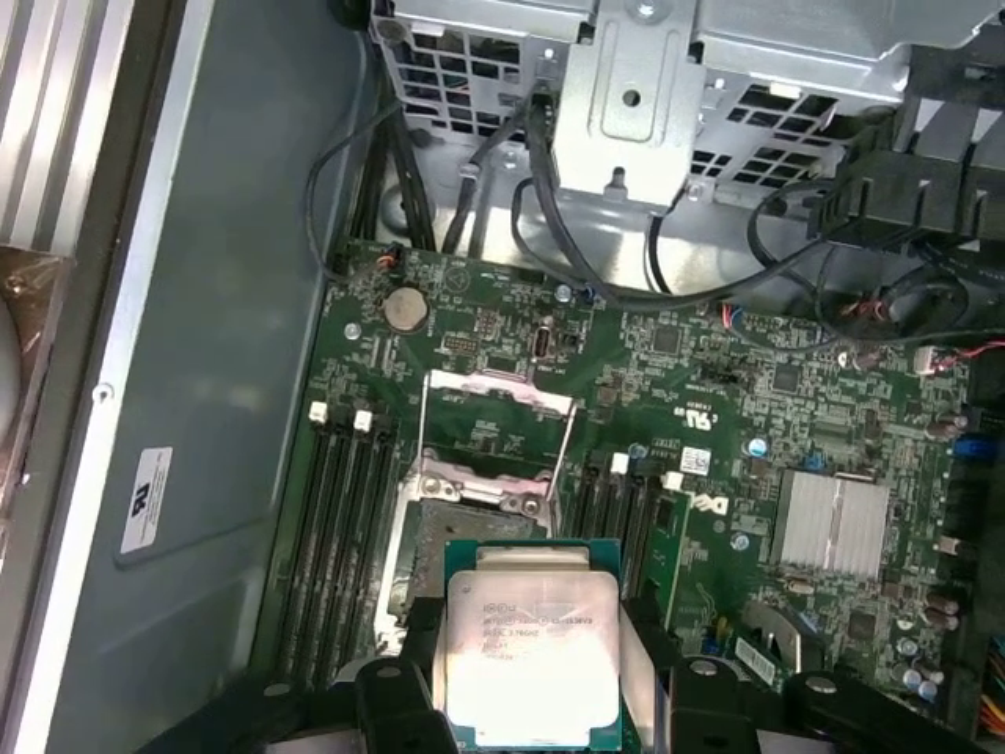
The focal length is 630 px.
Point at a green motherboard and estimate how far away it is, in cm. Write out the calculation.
Position in the image: (696, 440)
Edge pixels: (291, 454), (936, 561)
Size in the image = √((936 − 291)² + (561 − 454)²) = 654 px
Physical size ≈ 30.1 cm
Distance from the camera = focal length × physical size ÷ size in the image = 630 × 30.1 ÷ 654 = 29.0 cm
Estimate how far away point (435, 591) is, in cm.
28.2
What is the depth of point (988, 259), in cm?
22.5
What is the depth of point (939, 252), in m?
0.229
